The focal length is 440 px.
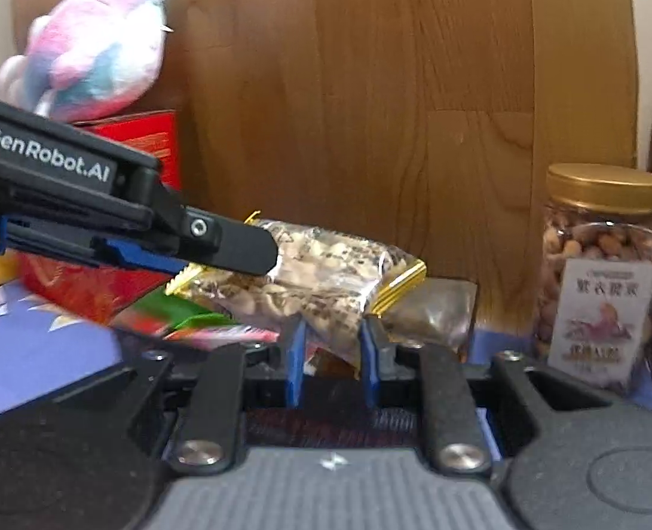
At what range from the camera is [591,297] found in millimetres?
248

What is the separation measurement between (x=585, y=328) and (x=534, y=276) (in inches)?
4.31

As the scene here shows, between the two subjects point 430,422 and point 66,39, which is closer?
point 430,422

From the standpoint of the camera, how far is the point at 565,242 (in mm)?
255

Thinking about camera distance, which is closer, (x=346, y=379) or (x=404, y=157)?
(x=346, y=379)

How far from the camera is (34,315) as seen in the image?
39.1cm

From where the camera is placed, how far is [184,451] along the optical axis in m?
0.060

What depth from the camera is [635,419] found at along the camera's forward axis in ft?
0.189

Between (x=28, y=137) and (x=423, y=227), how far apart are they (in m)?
0.335

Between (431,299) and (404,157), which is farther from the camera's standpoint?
(404,157)

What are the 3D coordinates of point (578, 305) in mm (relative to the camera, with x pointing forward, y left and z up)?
(254, -162, -30)

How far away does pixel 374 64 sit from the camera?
1.097ft

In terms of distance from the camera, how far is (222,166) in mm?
430

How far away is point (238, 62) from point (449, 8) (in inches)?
7.77

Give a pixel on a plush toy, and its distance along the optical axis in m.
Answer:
(95,45), 0.292 m

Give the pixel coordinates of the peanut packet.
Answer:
(323, 279)

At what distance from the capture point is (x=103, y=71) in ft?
1.011

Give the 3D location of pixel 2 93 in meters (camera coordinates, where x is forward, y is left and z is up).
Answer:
(0.367, 0.359, 0.177)

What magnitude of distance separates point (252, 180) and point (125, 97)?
0.147 m
